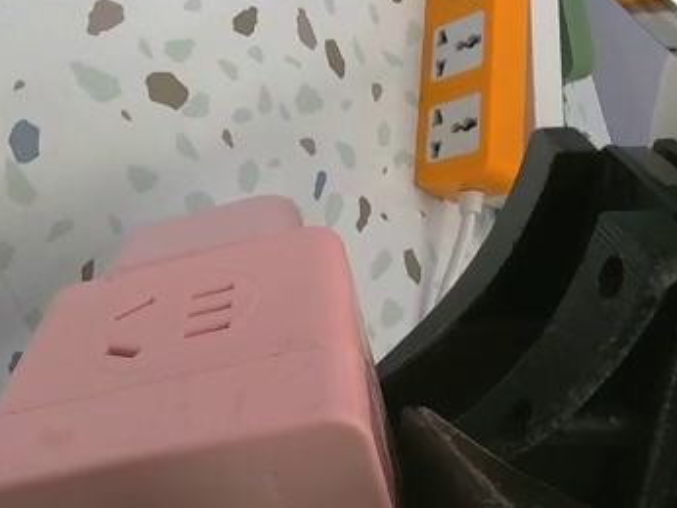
Point <613, 497> is at a depth of 15.0cm.
In this image, the depth of point <507, 84> is roughly 43.0cm.
The camera's distance to point <61, 208> comes out to 27.5cm.
Along the camera's viewing axis, point <402, 288> is 42.0cm out.
The camera's distance to point <122, 180> comes out to 29.6cm.
As far as I can tell, point <517, 0> is 44.5cm from the camera.
The z-distance from the camera to point <390, 249> is 41.6cm.
The direct distance between point <507, 84> and point <613, 497> works out to 31.4cm.
